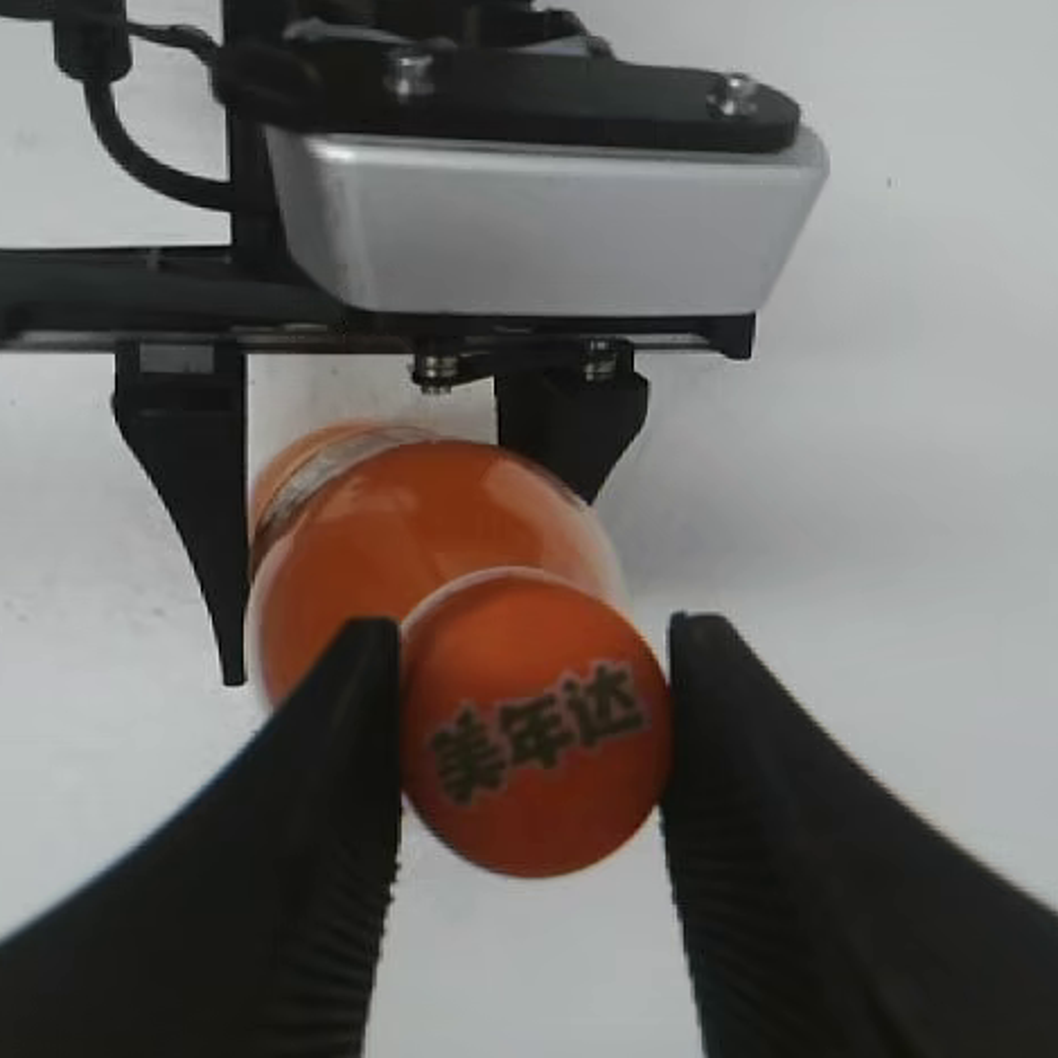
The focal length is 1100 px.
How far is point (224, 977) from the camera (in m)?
0.062
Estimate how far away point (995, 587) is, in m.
0.393
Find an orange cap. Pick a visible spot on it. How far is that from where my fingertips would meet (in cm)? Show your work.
Where the fingertips would meet: pixel (538, 707), depth ≈ 12.1 cm
Orange cap: pixel (535, 695), depth ≈ 11.0 cm
Ahead = object depth - fingertip depth = 11.0 - 12.1 = -1.1 cm
Right of the fingertips ≈ 0.0 cm
Down from the fingertips ≈ -0.4 cm
Straight-line distance = √(ahead² + right² + down²) = √((-1.1)² + 0.0² + (-0.4)²) = 1.2 cm
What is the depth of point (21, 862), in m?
0.324
